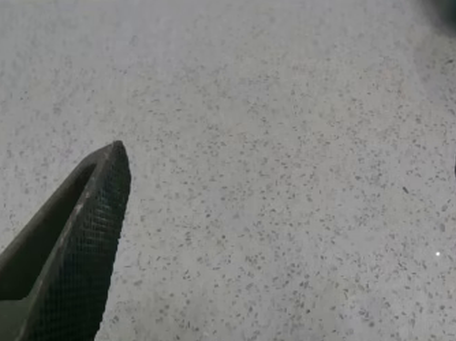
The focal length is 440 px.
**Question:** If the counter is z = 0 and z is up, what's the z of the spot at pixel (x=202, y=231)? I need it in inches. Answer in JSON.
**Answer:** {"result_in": 0.0}

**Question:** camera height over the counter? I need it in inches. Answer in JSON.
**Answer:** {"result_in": 10.3}

